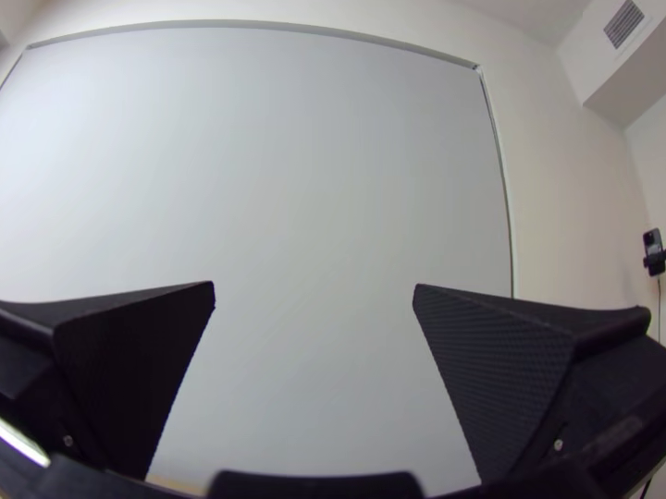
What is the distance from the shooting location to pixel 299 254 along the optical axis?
2.114 feet

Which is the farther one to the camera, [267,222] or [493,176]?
[493,176]

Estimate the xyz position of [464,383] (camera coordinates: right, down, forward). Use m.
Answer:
(0.037, 0.039, 0.079)

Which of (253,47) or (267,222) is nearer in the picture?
(267,222)

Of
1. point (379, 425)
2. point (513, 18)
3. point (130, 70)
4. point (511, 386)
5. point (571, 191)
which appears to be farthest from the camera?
point (513, 18)

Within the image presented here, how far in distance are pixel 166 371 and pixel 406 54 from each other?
1.011 metres

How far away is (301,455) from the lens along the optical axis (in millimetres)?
546

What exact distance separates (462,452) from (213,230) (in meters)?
0.756

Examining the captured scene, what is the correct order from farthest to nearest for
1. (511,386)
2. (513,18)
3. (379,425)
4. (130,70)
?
(513,18) > (130,70) > (379,425) > (511,386)

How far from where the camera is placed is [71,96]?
63.9 centimetres

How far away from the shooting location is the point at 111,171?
0.618 m

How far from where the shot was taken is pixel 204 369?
56.5cm

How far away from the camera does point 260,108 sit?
0.706m

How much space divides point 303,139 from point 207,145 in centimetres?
22.7

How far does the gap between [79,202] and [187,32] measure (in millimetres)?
611

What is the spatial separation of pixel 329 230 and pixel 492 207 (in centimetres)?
42.8

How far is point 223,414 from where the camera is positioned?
1.795 ft

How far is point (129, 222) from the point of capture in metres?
0.603

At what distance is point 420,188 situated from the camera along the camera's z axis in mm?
717

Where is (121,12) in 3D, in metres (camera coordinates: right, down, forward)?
(-0.745, -0.815, 0.692)

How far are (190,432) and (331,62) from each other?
977mm

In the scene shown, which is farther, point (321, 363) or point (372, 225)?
point (372, 225)

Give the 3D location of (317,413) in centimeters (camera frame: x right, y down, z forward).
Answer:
(-2.6, 33.1, 57.6)
